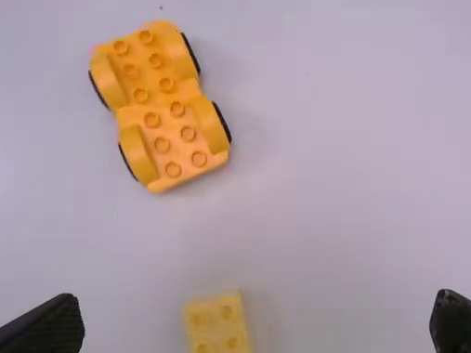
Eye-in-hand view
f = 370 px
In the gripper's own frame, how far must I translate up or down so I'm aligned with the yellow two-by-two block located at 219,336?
0.089 m down
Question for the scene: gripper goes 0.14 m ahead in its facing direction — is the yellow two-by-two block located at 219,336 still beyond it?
No
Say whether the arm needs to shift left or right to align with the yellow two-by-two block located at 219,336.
Left
